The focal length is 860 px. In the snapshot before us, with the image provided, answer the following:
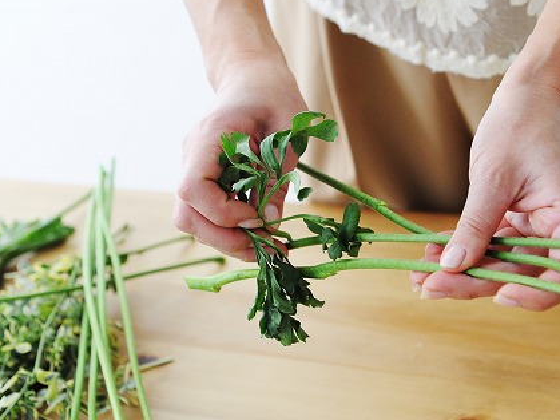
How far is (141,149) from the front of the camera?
2.16 meters

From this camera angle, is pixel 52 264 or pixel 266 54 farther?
pixel 52 264

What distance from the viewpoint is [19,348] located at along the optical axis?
75 centimetres

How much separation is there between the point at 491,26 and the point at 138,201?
492 millimetres

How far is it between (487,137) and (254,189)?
18 centimetres

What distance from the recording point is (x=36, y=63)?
2.26m

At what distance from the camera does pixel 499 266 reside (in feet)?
1.92

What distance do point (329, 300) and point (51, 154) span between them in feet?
4.93

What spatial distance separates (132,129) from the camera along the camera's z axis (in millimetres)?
2196

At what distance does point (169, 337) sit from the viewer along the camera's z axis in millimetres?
835

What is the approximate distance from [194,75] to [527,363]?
5.16ft

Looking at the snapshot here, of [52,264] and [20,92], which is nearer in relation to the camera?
[52,264]

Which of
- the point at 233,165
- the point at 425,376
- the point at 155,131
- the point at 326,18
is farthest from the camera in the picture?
the point at 155,131

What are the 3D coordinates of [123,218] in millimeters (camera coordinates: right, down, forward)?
(-188, 11, 1046)

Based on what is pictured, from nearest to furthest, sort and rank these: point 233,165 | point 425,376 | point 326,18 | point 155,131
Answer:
1. point 233,165
2. point 425,376
3. point 326,18
4. point 155,131

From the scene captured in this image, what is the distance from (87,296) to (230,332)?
0.45 ft

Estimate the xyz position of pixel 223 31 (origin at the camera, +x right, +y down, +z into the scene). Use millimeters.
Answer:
(-50, -160, 780)

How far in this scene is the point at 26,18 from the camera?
2.25m

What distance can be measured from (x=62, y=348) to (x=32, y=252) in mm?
256

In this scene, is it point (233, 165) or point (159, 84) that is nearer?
point (233, 165)

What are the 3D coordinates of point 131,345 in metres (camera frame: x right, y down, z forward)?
(-0.13, 0.12, 0.76)

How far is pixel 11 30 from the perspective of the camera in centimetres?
228

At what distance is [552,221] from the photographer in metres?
0.56
